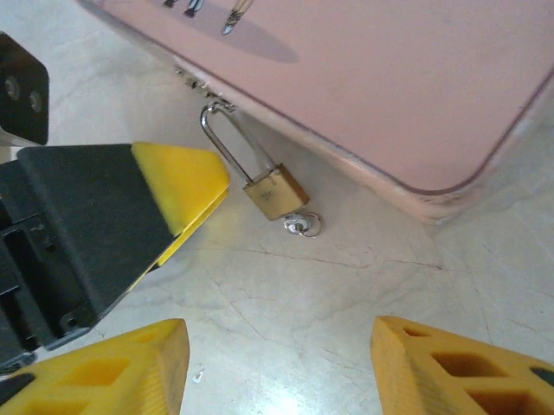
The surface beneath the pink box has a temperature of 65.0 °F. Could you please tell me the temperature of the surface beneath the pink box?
65.0 °F
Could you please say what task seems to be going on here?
Handling a padlock on a box
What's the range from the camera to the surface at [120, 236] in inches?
approx. 4.3 inches
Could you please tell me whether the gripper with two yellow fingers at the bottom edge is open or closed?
It is open.
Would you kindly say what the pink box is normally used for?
Storing things
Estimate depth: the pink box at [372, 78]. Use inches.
approx. 4.3 inches
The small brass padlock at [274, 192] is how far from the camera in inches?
approx. 7.3 inches
